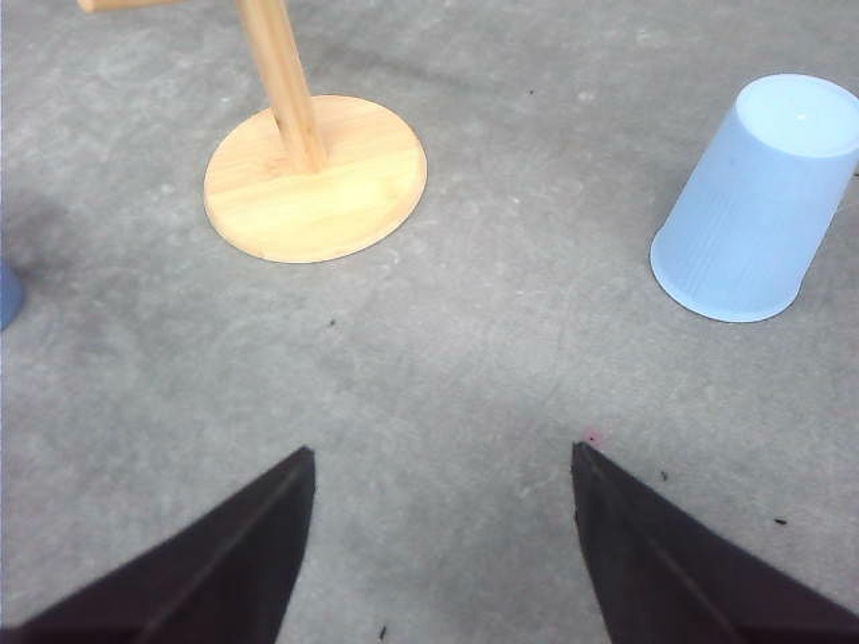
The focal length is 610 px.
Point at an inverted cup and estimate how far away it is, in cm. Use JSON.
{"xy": [752, 201], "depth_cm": 28.1}
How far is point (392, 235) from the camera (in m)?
0.388
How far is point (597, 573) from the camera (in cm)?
10.9
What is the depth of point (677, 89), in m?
0.448
